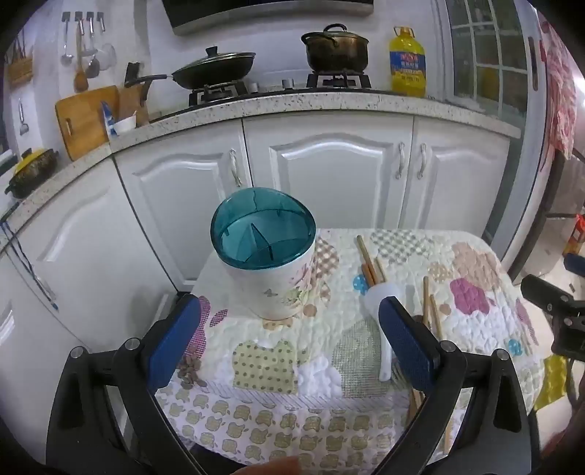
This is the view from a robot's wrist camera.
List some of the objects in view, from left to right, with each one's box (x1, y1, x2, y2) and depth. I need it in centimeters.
white bowl: [113, 113, 136, 135]; 64.9 cm
black pan: [124, 46, 256, 90]; 55.3 cm
gas stove: [150, 72, 400, 123]; 66.1 cm
wooden chopstick: [430, 294, 444, 341]; 24.5 cm

